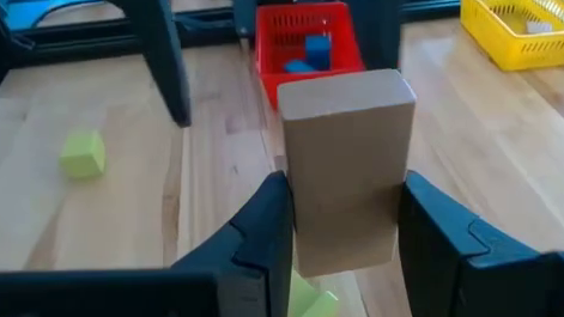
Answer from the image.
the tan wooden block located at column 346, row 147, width The estimated width of the tan wooden block located at column 346, row 147 is 1.1 inches.
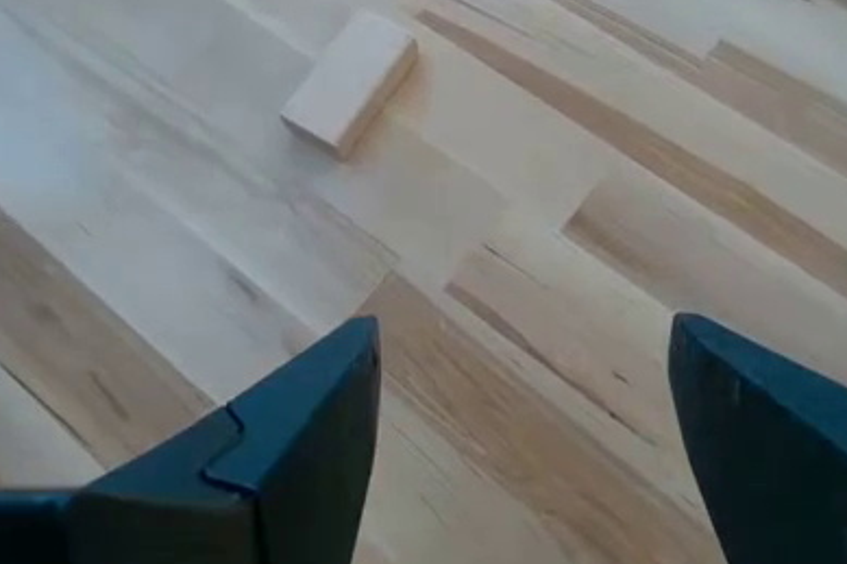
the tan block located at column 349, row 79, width The estimated width of the tan block located at column 349, row 79 is 1.4 inches.
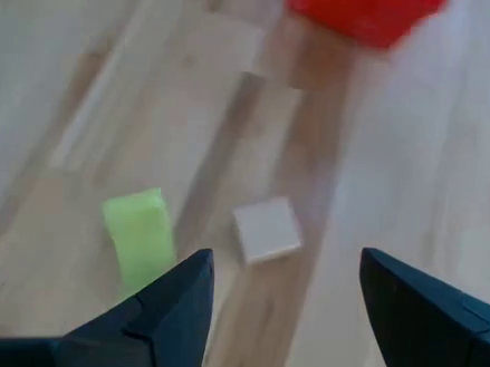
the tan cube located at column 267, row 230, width The estimated width of the tan cube located at column 267, row 230 is 1.3 inches.
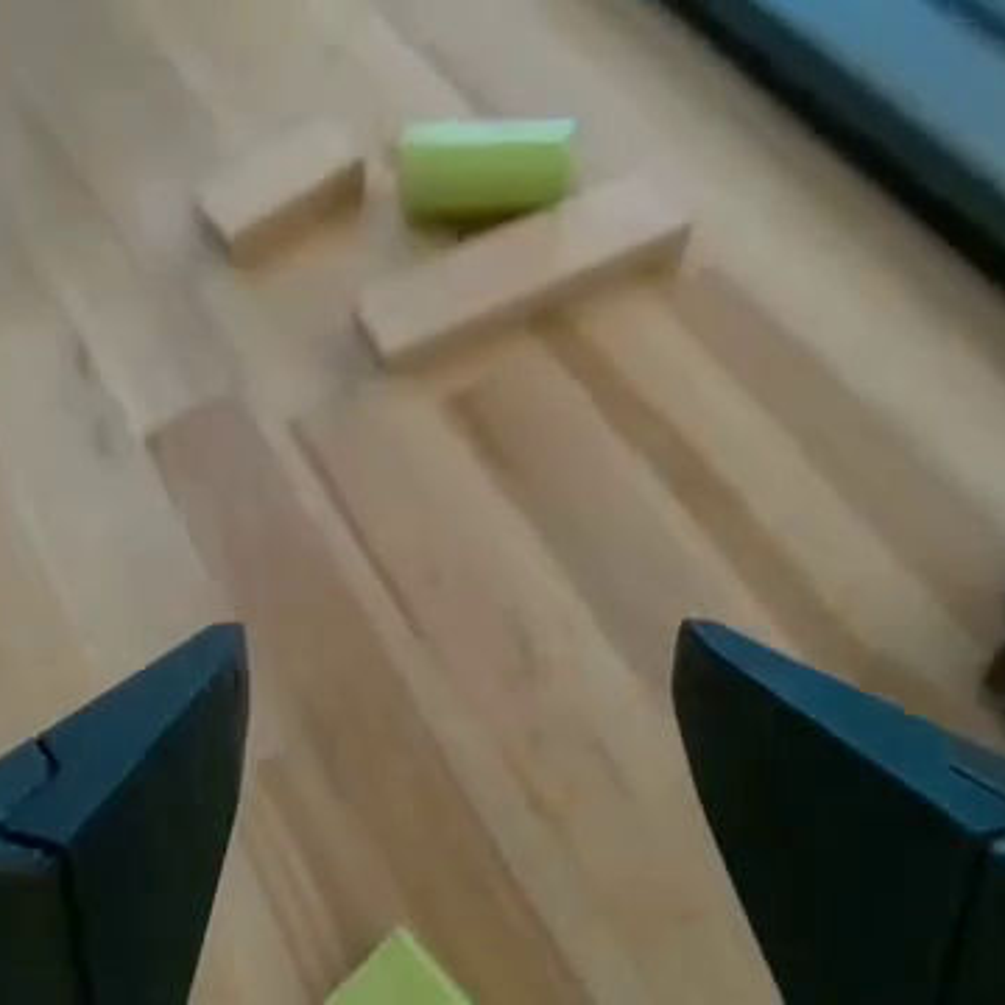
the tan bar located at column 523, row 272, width The estimated width of the tan bar located at column 523, row 272 is 1.3 inches.
